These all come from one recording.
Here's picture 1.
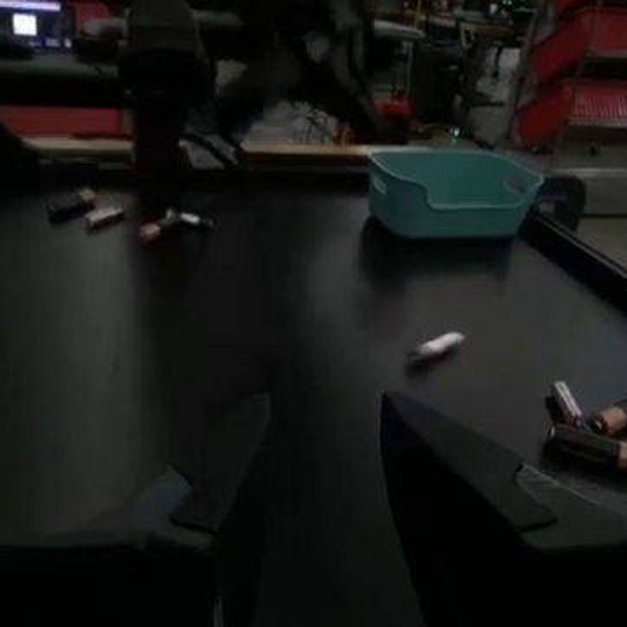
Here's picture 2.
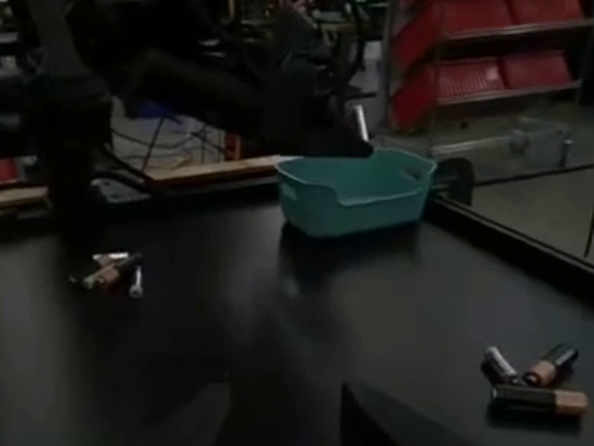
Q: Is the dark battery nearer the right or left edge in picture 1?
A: right
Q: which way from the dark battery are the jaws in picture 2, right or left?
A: left
